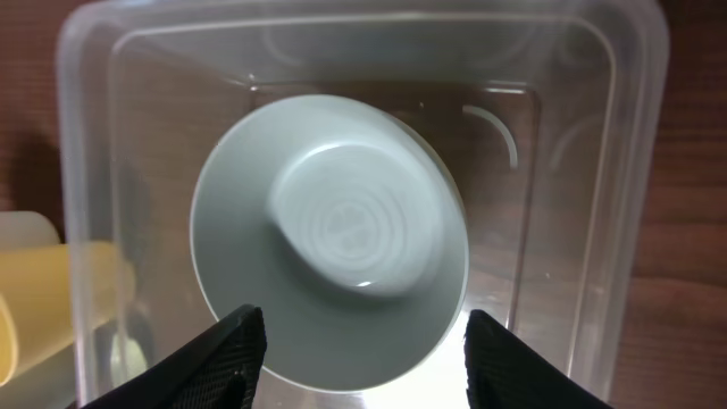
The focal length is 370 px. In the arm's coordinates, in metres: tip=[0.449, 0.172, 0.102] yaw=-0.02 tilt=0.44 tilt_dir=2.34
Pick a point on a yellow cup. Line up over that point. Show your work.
Yellow cup: at (36, 331)
Where the gripper would land: (414, 259)
Offset right in the picture ≈ -0.194 m
Offset up in the picture ≈ -0.048 m
Picture right, in the arm's axes = (cos(yaw), sin(yaw)) = (cos(-0.02), sin(-0.02)) = (1.000, -0.020)
Picture up, in the arm's axes = (-sin(yaw), cos(yaw)) = (0.020, 1.000)
Move = offset right × picture right + offset up × picture up = -0.194 × (1.000, -0.020) + (-0.048) × (0.020, 1.000) = (-0.195, -0.044) m
Target = tip + move = (0.449, 0.172) + (-0.195, -0.044) = (0.254, 0.128) m
Length of the move = √((-0.195)² + (-0.044)²) = 0.200 m
Lined up before moving (within 0.02 m)? 0.200 ≥ 0.02, so no
